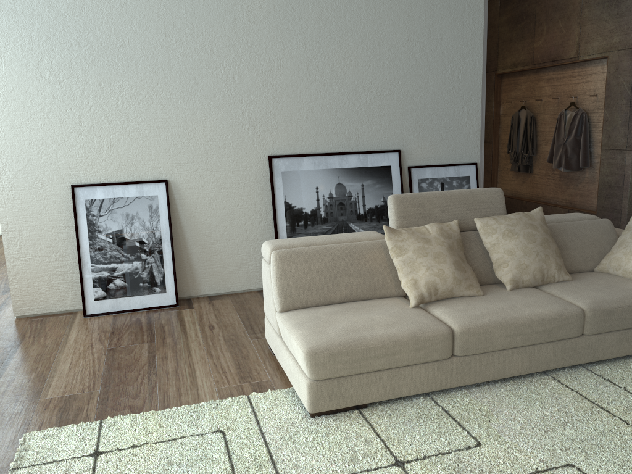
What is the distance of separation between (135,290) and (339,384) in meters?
2.25

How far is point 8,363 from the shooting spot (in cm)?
334

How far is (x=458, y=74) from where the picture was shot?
4863mm

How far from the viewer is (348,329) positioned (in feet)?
8.79

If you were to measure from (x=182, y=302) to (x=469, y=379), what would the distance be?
8.13 feet

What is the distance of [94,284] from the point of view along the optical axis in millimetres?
4142

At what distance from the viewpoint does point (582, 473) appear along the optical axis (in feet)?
6.97

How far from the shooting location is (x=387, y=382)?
8.68 feet

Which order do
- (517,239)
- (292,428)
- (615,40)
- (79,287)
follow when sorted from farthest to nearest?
(615,40) > (79,287) > (517,239) > (292,428)

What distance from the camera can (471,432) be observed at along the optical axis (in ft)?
7.95

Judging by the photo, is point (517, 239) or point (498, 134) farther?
point (498, 134)

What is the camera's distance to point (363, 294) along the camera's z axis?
10.2 ft

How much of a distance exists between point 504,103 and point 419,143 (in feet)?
11.2

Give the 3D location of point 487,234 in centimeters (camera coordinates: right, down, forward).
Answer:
(103, -1, 330)

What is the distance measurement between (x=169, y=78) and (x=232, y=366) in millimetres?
2276

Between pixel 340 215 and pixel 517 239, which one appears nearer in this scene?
pixel 517 239

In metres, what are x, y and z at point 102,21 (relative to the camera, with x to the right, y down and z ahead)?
(-1.55, -1.56, 3.96)

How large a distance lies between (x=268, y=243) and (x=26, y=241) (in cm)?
205

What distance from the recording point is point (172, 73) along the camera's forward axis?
4164 mm

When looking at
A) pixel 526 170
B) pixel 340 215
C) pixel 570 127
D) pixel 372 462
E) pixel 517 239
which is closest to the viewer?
pixel 372 462

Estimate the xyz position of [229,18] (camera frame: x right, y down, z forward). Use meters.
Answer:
(-0.66, -1.68, 4.21)

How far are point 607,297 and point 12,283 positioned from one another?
13.3 ft

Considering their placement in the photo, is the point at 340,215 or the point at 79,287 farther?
the point at 340,215
